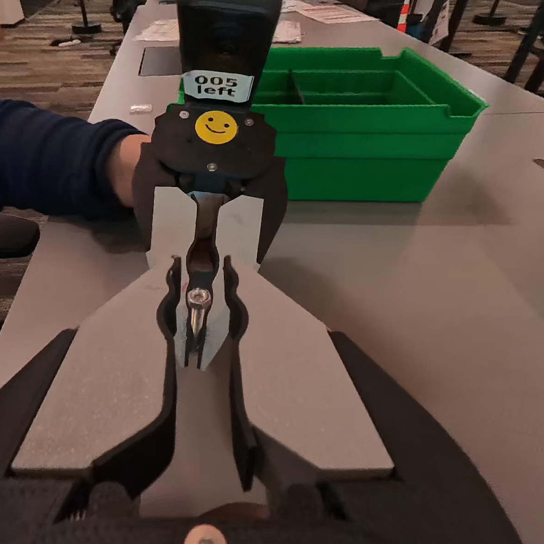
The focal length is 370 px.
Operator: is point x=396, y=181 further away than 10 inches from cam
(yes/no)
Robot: yes
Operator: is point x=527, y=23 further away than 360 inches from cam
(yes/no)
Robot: no
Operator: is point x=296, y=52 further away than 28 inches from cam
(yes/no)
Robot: no
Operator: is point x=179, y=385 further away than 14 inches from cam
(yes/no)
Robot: no
